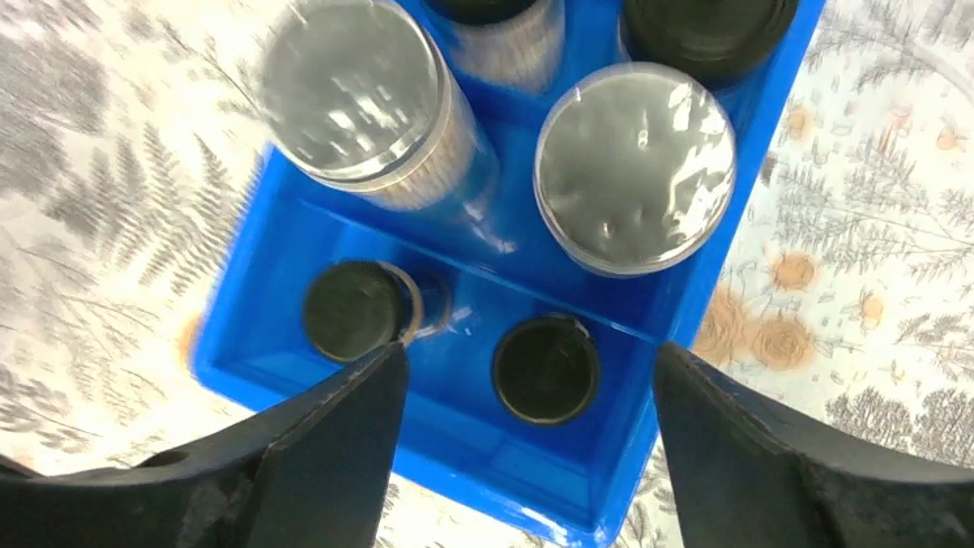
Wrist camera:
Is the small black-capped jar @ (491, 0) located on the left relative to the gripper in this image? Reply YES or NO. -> YES
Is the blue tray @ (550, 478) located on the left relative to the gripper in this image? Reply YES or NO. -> NO
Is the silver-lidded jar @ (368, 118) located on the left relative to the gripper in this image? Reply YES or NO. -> YES
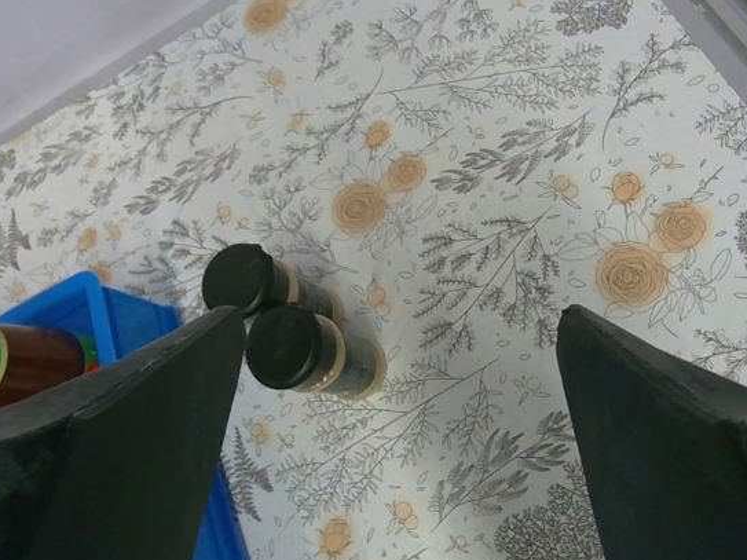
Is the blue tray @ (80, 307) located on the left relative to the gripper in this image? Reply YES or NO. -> YES
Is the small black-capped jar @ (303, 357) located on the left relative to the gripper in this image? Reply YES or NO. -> YES
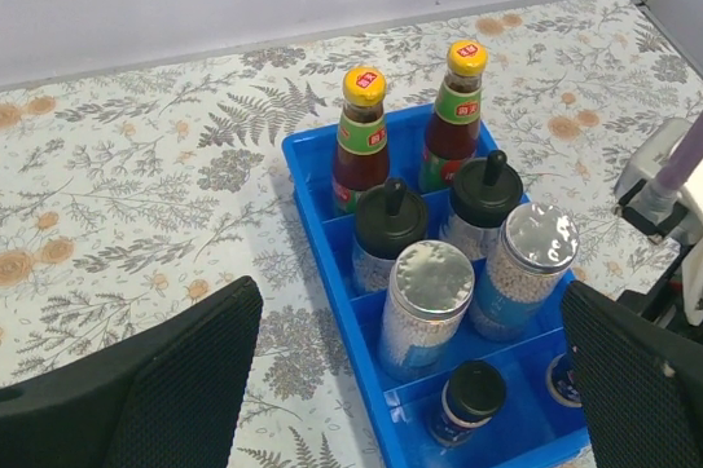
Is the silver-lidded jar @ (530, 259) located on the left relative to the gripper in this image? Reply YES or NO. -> NO
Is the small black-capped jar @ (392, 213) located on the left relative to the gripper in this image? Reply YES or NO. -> YES
